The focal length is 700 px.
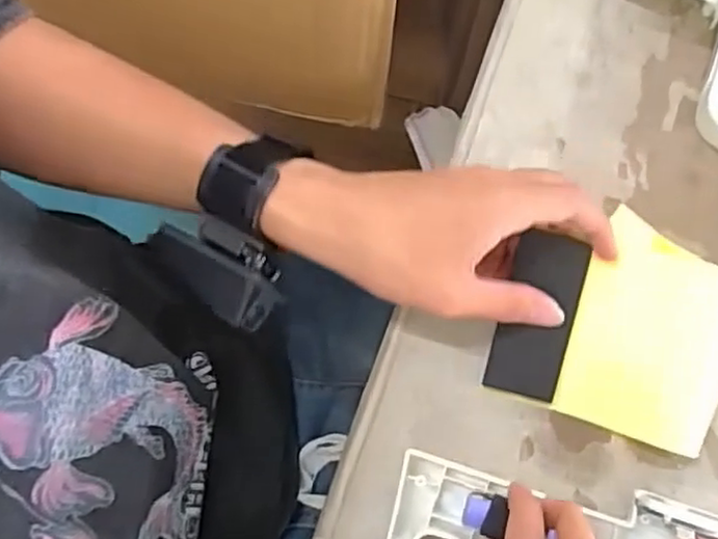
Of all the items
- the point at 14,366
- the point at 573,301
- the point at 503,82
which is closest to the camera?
the point at 14,366

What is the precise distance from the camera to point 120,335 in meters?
0.40

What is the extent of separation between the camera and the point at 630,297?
35.9cm

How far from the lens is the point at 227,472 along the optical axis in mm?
507

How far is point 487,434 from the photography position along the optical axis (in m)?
0.38

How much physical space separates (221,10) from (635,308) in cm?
29.6

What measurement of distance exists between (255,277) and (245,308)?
0.02m

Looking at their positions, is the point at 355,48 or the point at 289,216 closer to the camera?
the point at 289,216

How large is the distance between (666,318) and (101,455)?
0.973 feet

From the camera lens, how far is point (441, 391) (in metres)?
0.39

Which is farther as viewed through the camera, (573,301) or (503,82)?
(503,82)

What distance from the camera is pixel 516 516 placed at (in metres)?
0.31

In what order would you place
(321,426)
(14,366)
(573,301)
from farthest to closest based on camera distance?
(321,426) > (573,301) > (14,366)

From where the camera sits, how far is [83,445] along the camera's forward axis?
36.3cm

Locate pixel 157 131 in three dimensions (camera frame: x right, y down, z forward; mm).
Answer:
(-97, -69, 372)

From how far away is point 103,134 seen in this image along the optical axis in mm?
380

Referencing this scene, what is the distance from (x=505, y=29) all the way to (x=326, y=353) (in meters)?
0.28

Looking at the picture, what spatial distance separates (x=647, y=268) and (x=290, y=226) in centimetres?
18.7

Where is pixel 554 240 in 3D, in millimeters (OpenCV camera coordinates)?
(107, -16, 369)

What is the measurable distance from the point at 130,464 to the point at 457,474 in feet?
0.57

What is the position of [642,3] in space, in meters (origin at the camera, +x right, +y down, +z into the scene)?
(0.175, -0.164, 0.409)

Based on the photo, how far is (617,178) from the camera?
0.39 meters

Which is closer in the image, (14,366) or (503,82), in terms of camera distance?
(14,366)
